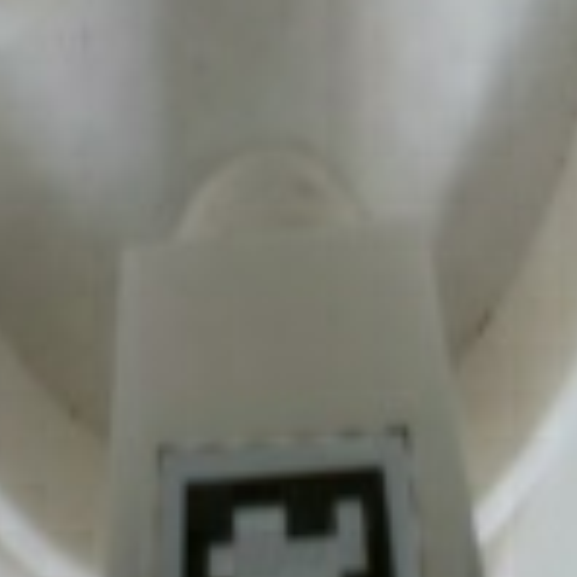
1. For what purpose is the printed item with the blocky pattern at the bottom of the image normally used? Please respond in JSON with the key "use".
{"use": "helping a camera identify an object and track its position"}
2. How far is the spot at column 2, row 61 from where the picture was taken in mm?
approximately 124 mm
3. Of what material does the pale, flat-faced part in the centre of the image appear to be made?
It appears to be made of plastic.
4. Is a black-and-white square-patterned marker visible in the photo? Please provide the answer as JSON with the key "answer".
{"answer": "yes"}
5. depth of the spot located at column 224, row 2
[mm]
approximately 127 mm
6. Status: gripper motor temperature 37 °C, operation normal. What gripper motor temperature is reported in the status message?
37 °C
